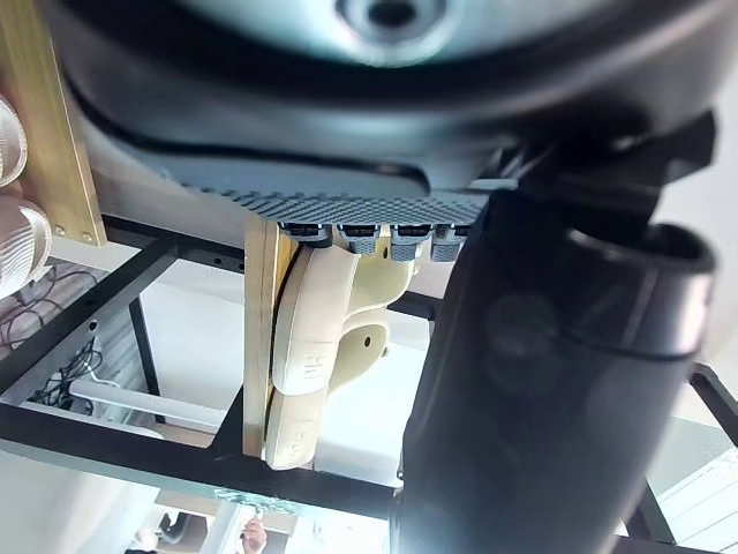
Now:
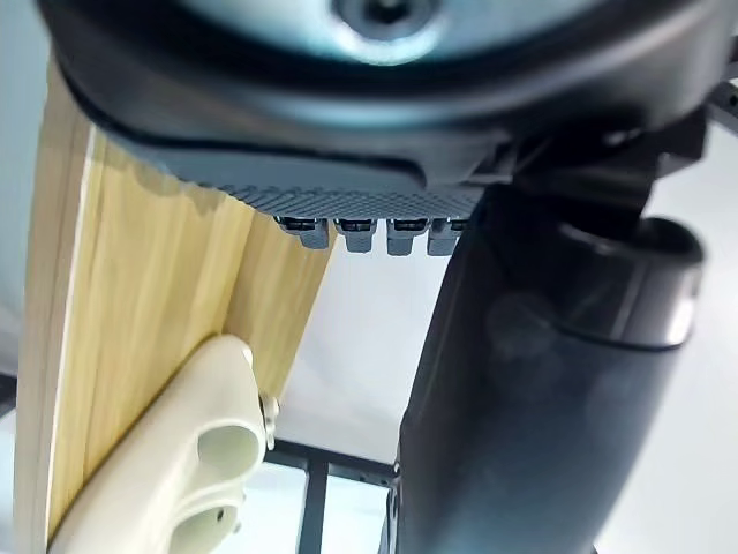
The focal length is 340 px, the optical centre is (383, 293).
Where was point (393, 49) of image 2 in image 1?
moved
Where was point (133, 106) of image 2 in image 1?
on the gripper
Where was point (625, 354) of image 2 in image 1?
on the gripper
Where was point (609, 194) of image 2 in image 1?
on the gripper
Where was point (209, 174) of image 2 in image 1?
on the gripper
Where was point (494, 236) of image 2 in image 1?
on the gripper
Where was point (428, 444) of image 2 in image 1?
on the gripper
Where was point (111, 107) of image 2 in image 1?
on the gripper
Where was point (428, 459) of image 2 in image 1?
on the gripper
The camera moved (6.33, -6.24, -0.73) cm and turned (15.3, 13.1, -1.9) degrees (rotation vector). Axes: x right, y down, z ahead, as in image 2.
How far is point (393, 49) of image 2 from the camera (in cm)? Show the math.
Match in image 1: it moved, so can't triangulate
Depth ≈ 4.2 cm
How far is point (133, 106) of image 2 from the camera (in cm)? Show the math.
Match in image 1: it moves with the camera, so can't triangulate
Depth ≈ 4.7 cm
